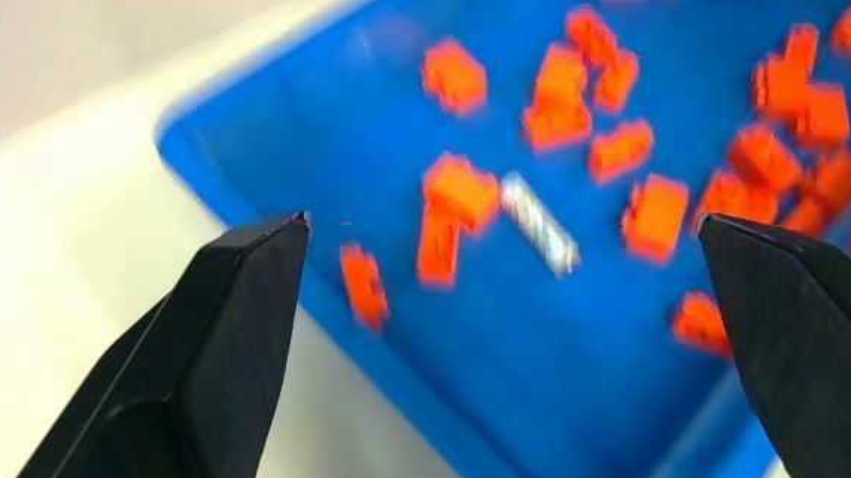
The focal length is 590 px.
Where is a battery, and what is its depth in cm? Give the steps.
Location: (556, 246)
Endpoints: (502, 178), (573, 269)
Apparent span = sqrt((573 - 502)^2 + (269 - 178)^2) = 115 px
Actual span ≈ 5.0 cm
Depth = focal length * actual span / apparent span = 590 * 5.0 / 115 = 25.7 cm
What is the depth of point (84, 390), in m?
0.060
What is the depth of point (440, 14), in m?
0.294
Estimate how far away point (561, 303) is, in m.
0.238
